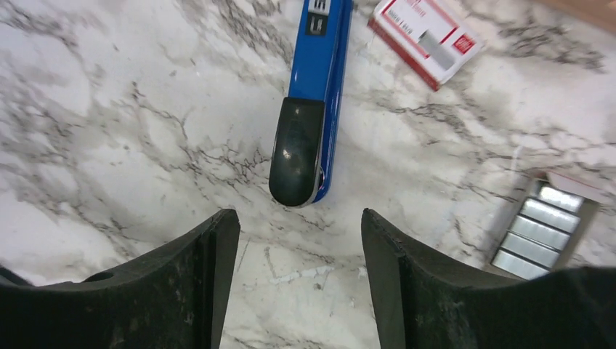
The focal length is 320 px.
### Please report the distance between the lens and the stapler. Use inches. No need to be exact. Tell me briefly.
It's 7 inches away.

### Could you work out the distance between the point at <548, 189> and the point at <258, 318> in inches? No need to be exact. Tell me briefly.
Roughly 9 inches in a straight line.

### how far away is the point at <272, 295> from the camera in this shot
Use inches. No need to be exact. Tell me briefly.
Roughly 10 inches from the viewpoint.

